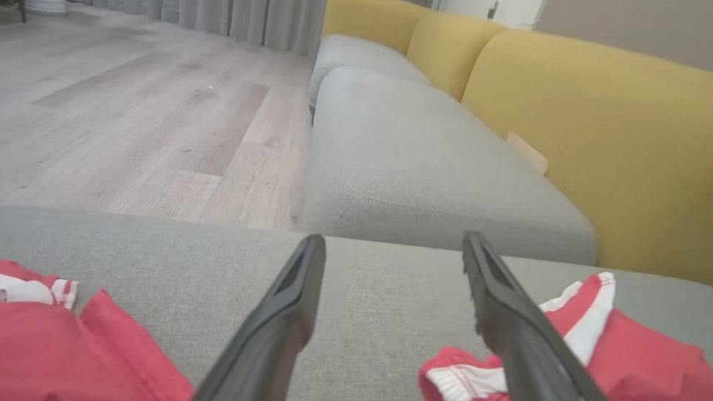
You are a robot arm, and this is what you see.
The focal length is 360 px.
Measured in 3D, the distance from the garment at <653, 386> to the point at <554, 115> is 879 mm.
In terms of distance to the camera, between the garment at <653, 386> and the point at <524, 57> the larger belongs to the point at <524, 57>.
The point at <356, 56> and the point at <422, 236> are 1420 mm apart.
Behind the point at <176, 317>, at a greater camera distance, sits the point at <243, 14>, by 3044 mm.
